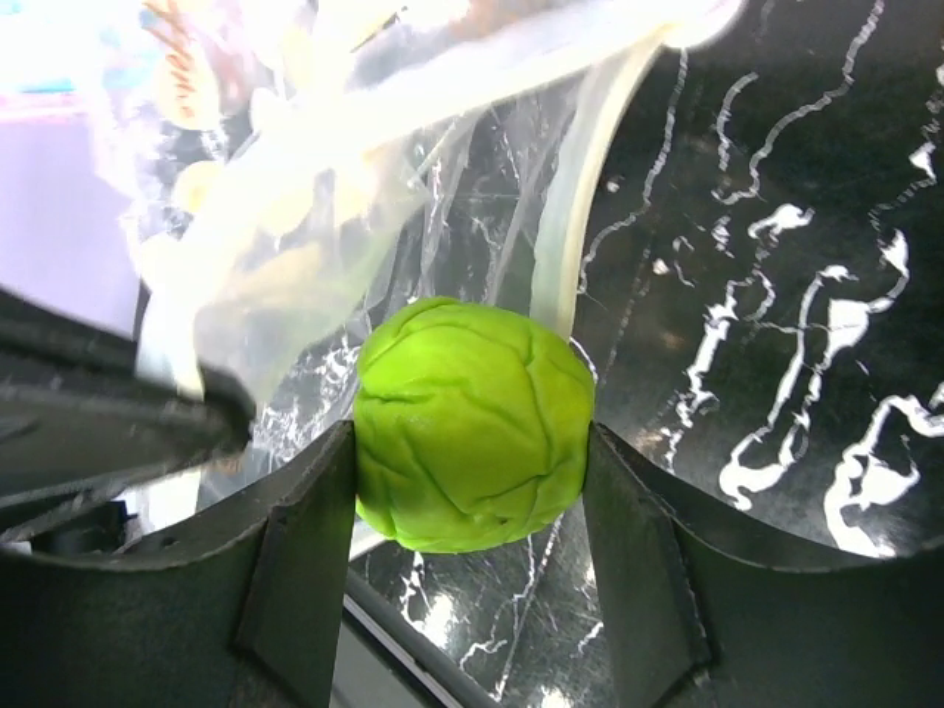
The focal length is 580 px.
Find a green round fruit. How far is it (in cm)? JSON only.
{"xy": [474, 404], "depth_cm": 12.8}
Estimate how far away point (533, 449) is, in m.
0.131
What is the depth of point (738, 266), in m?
0.248
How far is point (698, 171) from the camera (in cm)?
25.9
